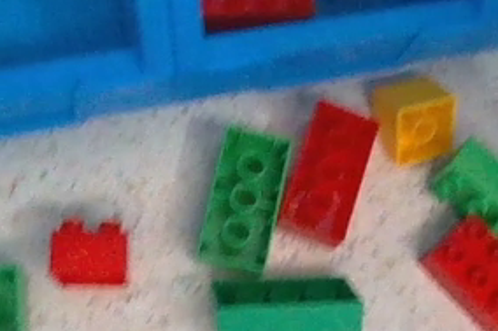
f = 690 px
**Question:** If the image were spun half a turn in its own plane, would the green lego @ 477,184 lie to the left or right of the red lego @ 330,169?
**Answer:** Left.

**Question:** Splitting the image down the middle, would the right piece hold more or less of the red lego @ 330,169 than the left piece?
**Answer:** More.

